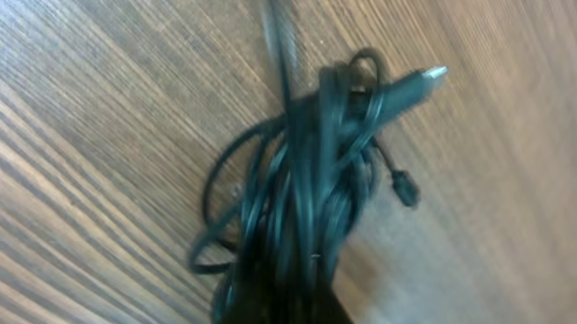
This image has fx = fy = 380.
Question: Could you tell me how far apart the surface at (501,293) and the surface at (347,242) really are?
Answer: Taking depth into account, the surface at (501,293) and the surface at (347,242) are 15.1 cm apart.

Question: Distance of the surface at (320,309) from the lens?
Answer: Along the camera's viewing axis, the surface at (320,309) is 7.2 cm out.

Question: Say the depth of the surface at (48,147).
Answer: Looking through the camera, the surface at (48,147) is about 14.2 cm away.

